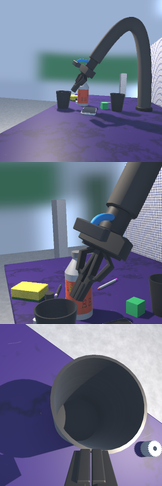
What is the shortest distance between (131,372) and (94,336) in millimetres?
1177

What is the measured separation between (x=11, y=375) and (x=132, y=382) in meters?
0.147

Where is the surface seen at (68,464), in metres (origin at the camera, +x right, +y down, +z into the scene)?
(-0.015, 0.072, 0.220)

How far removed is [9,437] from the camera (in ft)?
0.696

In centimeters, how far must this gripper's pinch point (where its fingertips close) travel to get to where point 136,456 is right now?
13.2

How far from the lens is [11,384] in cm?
22.8

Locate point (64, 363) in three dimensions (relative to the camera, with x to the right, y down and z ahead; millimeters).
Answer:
(-22, -57, 252)

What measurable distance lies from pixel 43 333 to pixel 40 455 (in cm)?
109.2

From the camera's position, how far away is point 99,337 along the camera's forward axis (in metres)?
1.264

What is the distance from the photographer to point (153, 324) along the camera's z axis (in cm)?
142.8

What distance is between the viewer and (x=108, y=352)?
1.253 metres

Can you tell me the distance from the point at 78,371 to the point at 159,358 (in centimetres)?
136.4

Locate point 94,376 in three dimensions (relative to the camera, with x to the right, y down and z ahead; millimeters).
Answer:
(14, -30, 188)

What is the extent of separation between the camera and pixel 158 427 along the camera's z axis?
264 mm

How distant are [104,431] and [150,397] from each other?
1137 mm

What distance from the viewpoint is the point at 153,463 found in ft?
0.814

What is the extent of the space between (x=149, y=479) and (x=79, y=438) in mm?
110

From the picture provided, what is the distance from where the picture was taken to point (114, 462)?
235 mm

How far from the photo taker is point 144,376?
127.9 cm

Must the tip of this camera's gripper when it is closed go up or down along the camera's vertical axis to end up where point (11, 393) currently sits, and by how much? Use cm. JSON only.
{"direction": "up", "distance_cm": 5.8}
